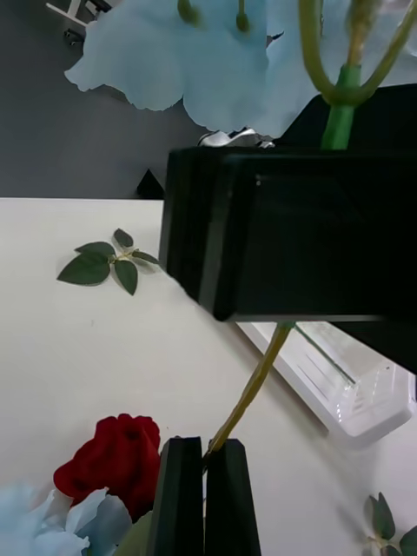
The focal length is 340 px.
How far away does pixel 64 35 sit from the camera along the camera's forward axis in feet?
11.68

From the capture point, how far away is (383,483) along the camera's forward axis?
0.50 meters

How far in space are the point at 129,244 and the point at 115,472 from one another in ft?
1.12

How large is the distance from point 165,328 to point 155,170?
1.95 meters

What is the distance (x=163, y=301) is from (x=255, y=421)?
20.2cm

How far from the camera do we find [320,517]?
0.39 meters

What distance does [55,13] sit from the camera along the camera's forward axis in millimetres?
3821

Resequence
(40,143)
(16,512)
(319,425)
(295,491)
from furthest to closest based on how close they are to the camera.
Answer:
(40,143)
(319,425)
(295,491)
(16,512)

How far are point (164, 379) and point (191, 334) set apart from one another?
9.1 cm

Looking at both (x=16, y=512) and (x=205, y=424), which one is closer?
(x=16, y=512)

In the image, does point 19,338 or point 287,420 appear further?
point 287,420

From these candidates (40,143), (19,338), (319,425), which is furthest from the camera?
(40,143)

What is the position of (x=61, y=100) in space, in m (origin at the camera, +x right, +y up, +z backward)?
(-1.092, 1.339, -2.534)

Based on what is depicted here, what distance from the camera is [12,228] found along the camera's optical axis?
41.2 cm

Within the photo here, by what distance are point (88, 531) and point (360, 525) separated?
0.37 m

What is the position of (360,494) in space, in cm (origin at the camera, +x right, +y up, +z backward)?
(20.8, -29.4, -45.7)

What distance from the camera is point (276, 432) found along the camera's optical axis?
0.44 meters

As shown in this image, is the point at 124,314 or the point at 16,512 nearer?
the point at 16,512

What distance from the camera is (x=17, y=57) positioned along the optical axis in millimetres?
2570

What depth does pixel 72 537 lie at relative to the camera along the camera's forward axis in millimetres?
183

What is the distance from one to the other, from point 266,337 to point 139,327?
0.20 metres

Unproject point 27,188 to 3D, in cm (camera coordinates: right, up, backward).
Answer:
(-88.5, 44.2, -167.0)

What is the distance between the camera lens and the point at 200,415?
39.0 cm
